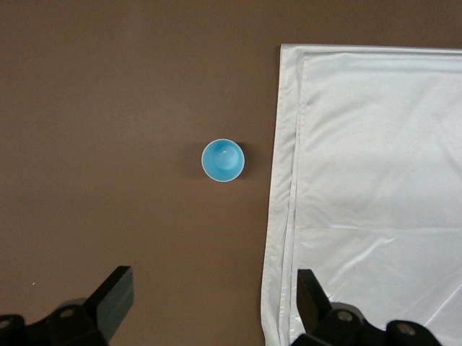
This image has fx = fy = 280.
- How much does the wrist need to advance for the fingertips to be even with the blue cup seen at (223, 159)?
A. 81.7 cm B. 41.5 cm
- B
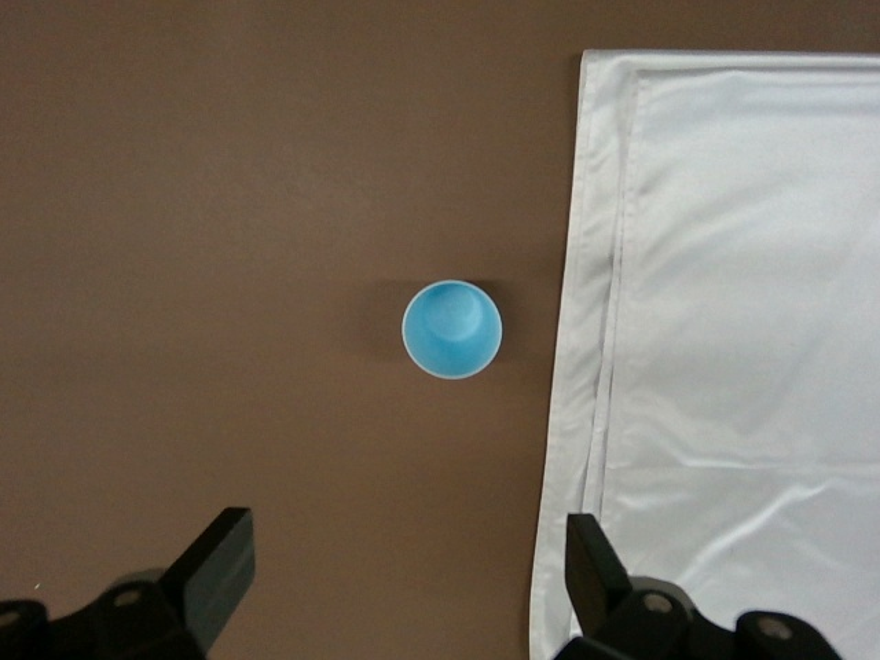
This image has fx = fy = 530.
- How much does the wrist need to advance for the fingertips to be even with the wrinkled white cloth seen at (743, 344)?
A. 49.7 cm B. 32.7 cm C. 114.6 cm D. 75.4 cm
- B
